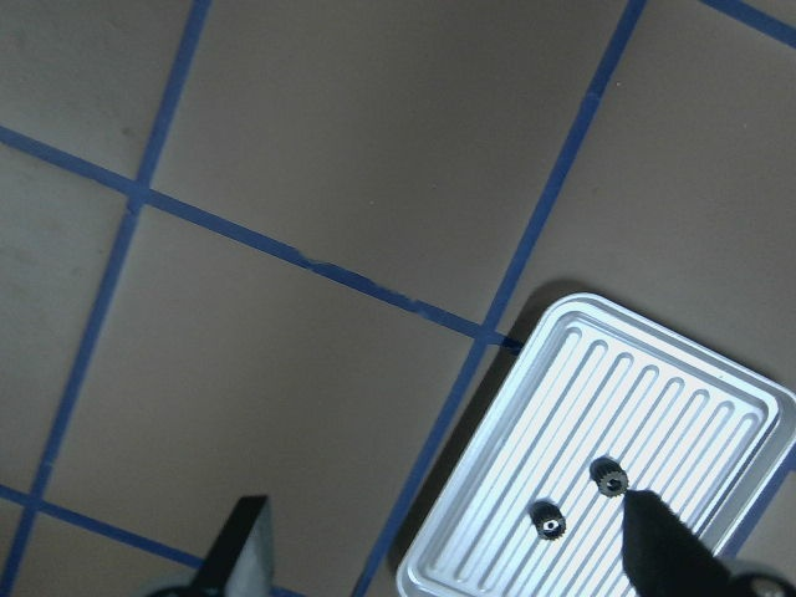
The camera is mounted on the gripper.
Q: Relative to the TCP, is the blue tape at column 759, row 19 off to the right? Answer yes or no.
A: yes
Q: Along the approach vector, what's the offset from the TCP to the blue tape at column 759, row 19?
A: About 20.9 centimetres along the axis.
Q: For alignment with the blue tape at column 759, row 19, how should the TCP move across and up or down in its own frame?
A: It's 20.2 centimetres to the right and 20.6 centimetres up.
